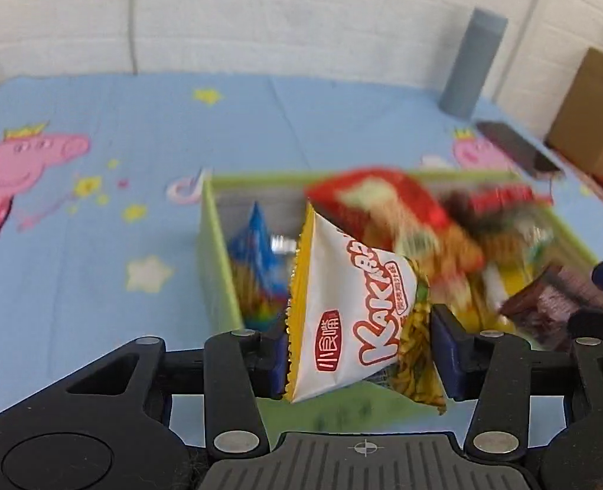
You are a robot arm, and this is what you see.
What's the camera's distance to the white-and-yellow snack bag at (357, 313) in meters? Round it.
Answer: about 0.13 m
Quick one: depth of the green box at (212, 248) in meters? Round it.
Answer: about 0.27 m
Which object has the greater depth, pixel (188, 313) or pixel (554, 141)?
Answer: pixel (554, 141)
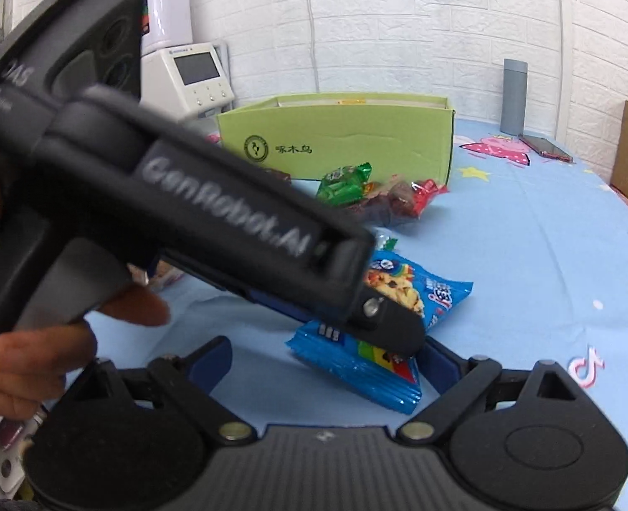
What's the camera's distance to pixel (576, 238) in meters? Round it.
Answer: about 0.23 m
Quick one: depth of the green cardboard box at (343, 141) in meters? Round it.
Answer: about 0.33 m
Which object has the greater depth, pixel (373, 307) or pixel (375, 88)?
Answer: pixel (375, 88)
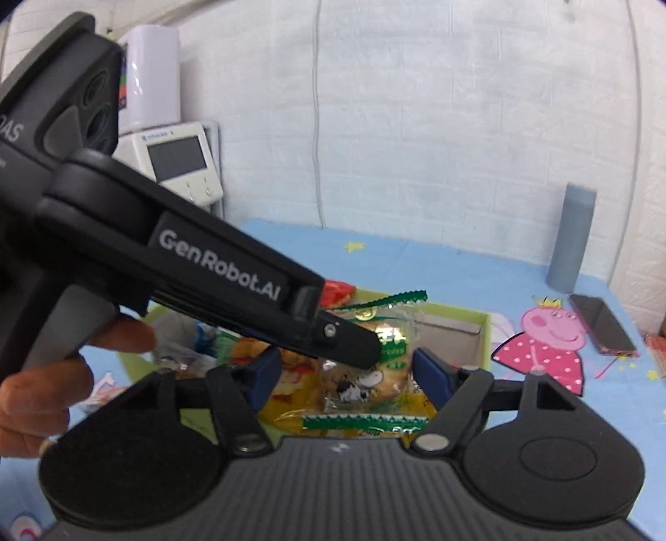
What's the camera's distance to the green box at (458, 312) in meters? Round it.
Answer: about 0.25 m
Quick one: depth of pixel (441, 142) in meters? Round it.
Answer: about 0.54 m
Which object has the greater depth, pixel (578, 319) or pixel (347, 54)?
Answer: pixel (347, 54)
